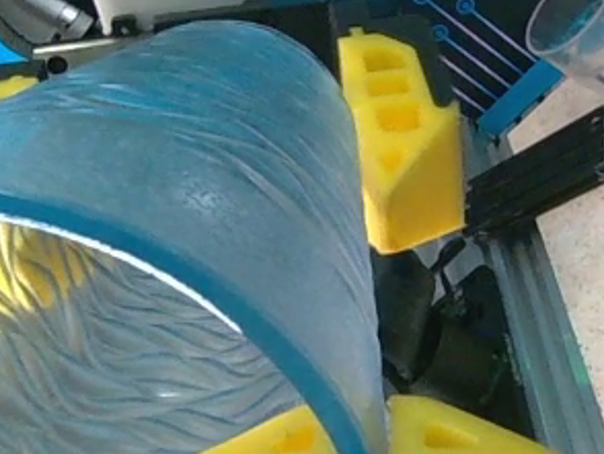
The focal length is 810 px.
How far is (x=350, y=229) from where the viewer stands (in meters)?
0.111

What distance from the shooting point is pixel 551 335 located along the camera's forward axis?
0.554 m

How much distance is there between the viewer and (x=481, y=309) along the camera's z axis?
61.5 cm

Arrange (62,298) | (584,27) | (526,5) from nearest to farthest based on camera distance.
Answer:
1. (62,298)
2. (584,27)
3. (526,5)

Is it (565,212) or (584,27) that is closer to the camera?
(584,27)

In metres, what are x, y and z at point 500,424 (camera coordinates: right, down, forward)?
(0.133, 0.131, 0.543)

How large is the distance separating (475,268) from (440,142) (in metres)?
0.482

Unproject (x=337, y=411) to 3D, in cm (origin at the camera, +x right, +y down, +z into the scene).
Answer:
(0.3, 1.6, 7.3)

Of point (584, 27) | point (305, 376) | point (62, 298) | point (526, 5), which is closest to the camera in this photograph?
point (305, 376)

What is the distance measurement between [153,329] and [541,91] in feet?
2.212

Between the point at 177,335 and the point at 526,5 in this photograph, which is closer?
the point at 177,335

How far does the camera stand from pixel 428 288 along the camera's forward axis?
1.713 ft

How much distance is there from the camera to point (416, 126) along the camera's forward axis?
19.6cm

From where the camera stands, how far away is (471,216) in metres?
0.675

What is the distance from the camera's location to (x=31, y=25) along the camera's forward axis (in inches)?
12.06

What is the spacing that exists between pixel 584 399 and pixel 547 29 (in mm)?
279

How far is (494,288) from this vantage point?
0.618m

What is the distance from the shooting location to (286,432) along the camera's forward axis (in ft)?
0.273

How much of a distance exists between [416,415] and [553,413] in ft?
1.537

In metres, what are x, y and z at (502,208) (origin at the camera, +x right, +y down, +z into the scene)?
(0.164, -0.015, 0.648)

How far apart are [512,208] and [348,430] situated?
0.587 m
